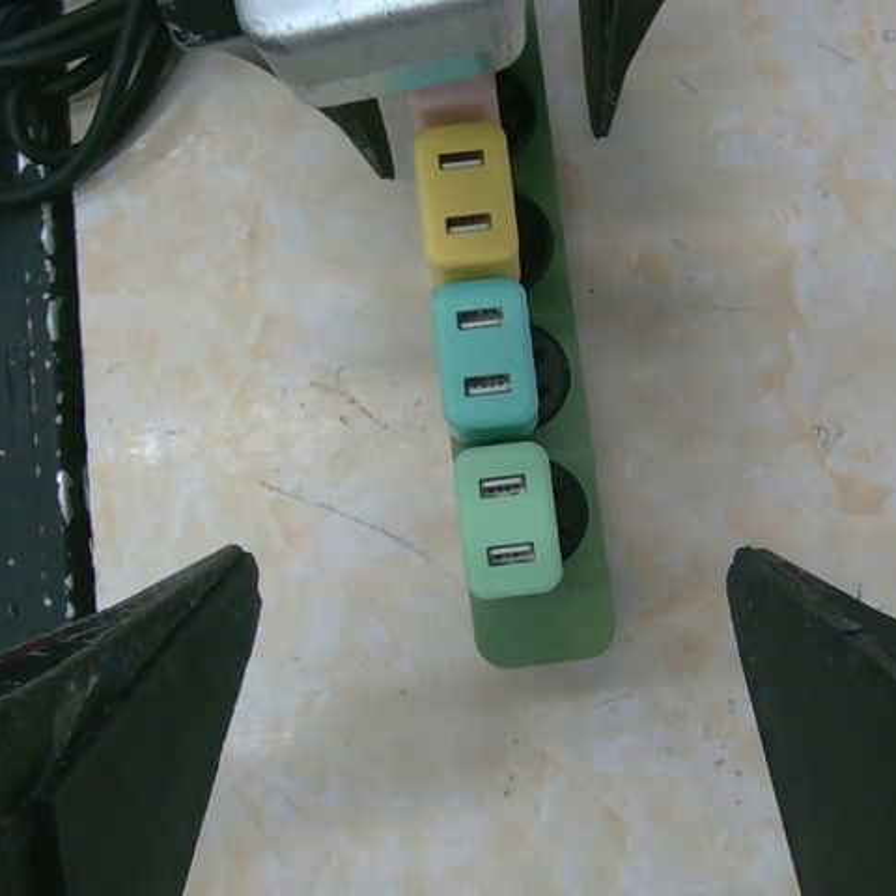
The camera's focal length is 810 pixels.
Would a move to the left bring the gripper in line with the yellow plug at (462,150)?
Yes.
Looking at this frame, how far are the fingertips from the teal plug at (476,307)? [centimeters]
9.0 centimeters.
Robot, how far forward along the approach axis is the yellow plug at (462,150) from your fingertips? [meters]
0.124 meters.
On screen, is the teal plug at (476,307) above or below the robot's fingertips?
Above.
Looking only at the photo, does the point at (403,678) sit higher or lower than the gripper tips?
Lower.
